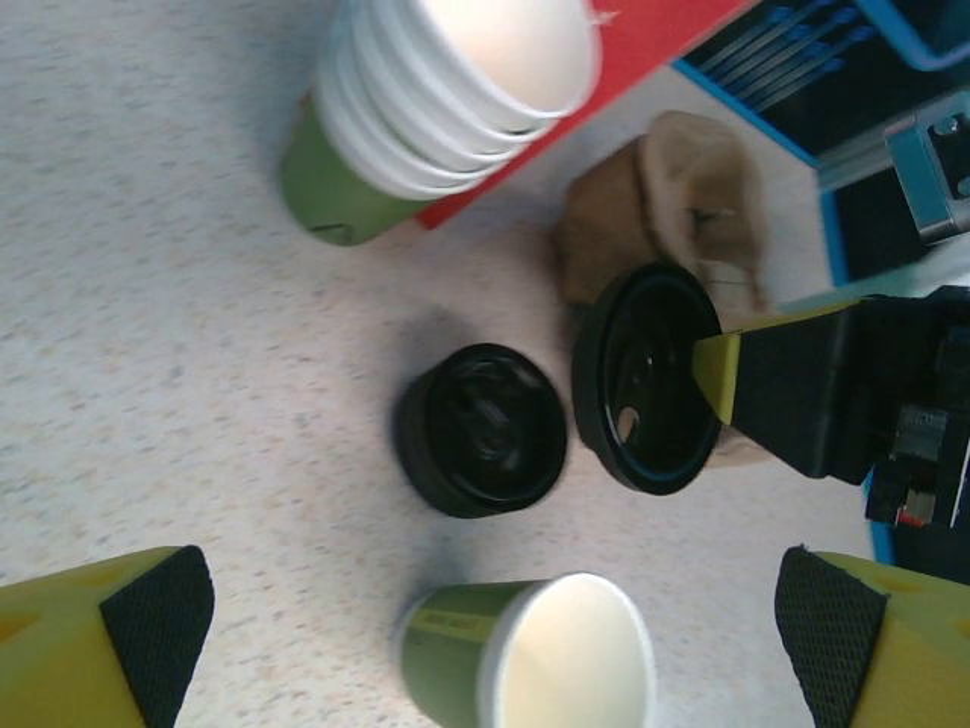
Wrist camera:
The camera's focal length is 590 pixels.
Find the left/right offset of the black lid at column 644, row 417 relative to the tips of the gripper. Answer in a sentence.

That's 0.065 metres right.

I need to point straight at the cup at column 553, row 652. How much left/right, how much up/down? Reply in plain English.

0.027 metres right and 0.161 metres down to line up with the cup at column 553, row 652.

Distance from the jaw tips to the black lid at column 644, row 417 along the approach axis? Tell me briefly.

0.151 metres.

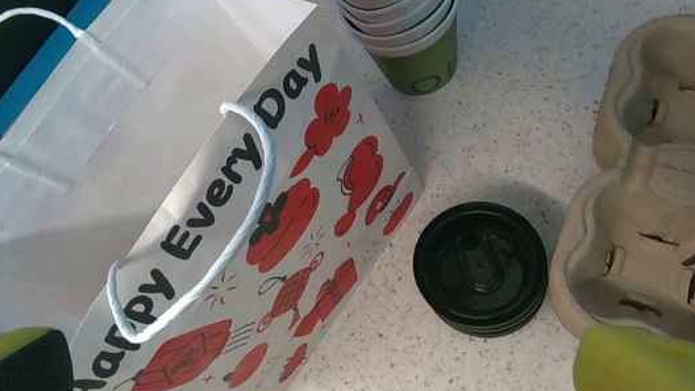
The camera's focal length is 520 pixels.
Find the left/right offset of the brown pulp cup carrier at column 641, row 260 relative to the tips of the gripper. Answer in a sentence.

That's 0.205 metres right.

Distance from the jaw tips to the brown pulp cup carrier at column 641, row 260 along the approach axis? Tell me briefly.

0.193 metres.

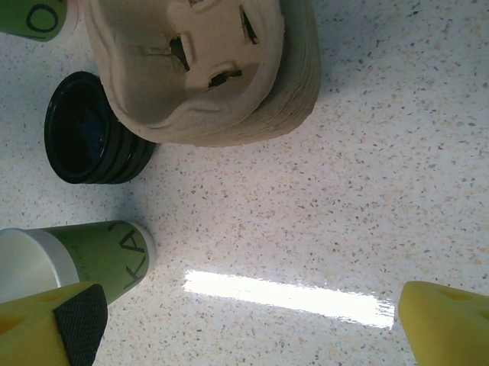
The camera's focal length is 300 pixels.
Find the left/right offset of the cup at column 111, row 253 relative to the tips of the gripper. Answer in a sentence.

That's 0.107 metres left.

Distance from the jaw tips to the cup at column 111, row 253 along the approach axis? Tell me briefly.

0.117 metres.

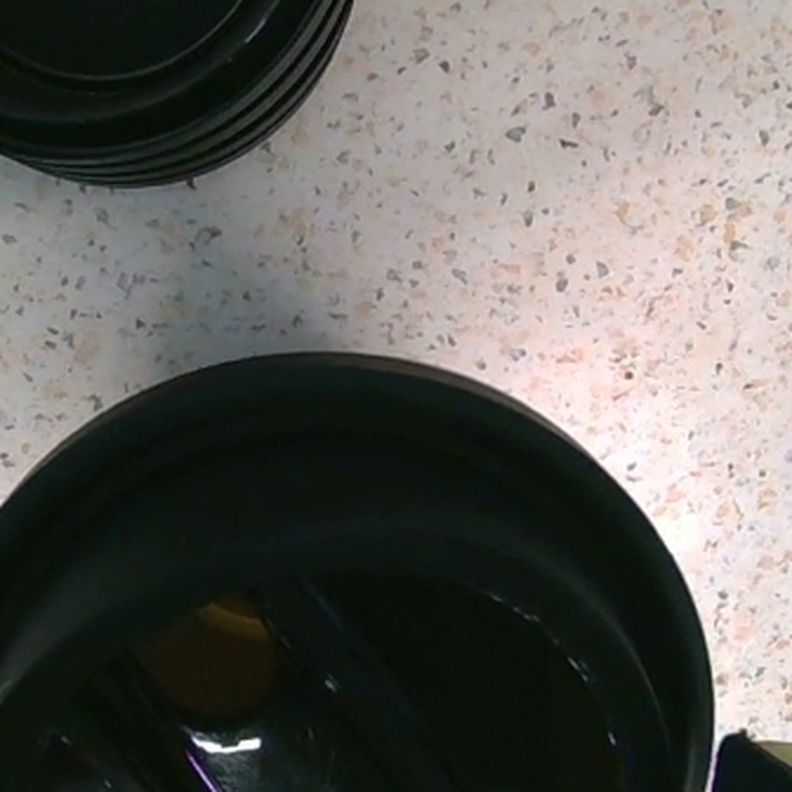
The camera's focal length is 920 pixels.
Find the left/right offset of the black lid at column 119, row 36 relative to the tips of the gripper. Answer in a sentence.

That's 0.037 metres left.

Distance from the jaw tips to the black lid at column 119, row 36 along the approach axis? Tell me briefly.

0.095 metres.

